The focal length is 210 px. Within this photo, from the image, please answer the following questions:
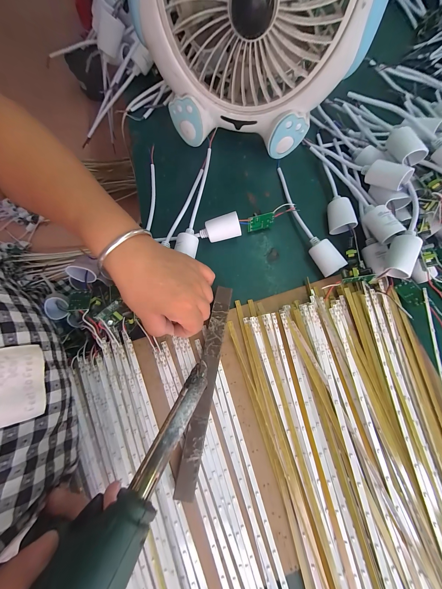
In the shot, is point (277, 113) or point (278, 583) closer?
point (278, 583)

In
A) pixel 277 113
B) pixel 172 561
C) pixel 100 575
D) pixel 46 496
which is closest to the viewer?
pixel 100 575

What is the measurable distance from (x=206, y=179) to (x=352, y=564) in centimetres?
46.4

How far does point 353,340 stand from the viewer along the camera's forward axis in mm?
250

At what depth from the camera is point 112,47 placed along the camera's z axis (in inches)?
14.43

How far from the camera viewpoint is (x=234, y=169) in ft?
1.045

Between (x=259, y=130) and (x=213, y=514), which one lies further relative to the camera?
(x=259, y=130)

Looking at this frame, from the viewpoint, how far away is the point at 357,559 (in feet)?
0.650

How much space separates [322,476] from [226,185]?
0.379m

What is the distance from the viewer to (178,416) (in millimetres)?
162

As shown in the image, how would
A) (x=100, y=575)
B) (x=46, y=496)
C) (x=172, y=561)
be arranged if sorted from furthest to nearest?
(x=172, y=561) → (x=46, y=496) → (x=100, y=575)

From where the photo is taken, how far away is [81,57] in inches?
45.68

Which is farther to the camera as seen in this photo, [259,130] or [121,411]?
[259,130]

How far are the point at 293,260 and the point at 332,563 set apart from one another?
317mm

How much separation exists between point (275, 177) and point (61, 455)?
1.358ft

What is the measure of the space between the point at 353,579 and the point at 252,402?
0.570 feet

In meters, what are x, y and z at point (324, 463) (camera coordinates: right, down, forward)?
(0.109, 0.178, 0.219)

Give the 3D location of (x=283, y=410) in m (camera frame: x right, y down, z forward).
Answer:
(0.069, 0.127, 0.229)

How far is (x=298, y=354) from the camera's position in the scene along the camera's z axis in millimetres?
244

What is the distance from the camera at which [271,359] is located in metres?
0.241

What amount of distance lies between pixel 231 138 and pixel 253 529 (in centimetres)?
49.5

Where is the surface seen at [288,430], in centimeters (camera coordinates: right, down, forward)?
(7.3, 14.6, 22.5)

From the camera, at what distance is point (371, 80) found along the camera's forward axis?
38.5 cm
